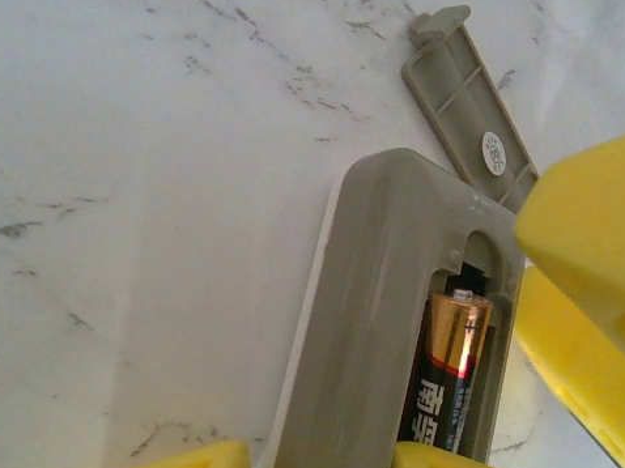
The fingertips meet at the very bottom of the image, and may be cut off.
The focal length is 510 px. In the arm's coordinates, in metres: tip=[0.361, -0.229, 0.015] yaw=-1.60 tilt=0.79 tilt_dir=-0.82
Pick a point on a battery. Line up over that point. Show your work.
Battery: at (455, 322)
Going straight down, the gripper lands at: (321, 467)
Offset right in the image ~ 0.019 m
Offset up in the image ~ 0.028 m
Image right, in the arm's axes = (cos(yaw), sin(yaw)) = (cos(-1.60), sin(-1.60)) = (-0.029, -1.000)
Image up, in the arm's axes = (-sin(yaw), cos(yaw)) = (1.000, -0.029)
Move = offset right * image right + offset up * image up = 0.019 * (-0.029, -1.000) + 0.028 * (1.000, -0.029) = (0.027, -0.020) m
New position = tip + move = (0.361, -0.229) + (0.027, -0.020) = (0.388, -0.249) m
Length of the move = sqrt(0.027**2 + (-0.020)**2) = 0.034 m
Lined up before moving (within 0.02 m)? 0.034 >= 0.02, so no
